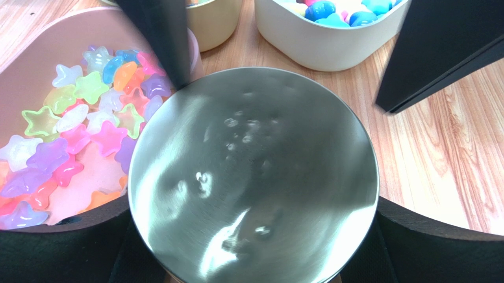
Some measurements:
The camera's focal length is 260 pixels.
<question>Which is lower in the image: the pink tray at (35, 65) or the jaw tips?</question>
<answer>the jaw tips</answer>
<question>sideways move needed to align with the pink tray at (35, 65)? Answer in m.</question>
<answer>0.148 m left</answer>
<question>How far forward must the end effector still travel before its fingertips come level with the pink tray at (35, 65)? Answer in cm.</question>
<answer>6.8 cm</answer>
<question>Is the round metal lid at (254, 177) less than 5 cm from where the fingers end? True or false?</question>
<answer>false</answer>
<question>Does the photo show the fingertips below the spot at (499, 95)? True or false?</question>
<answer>true</answer>
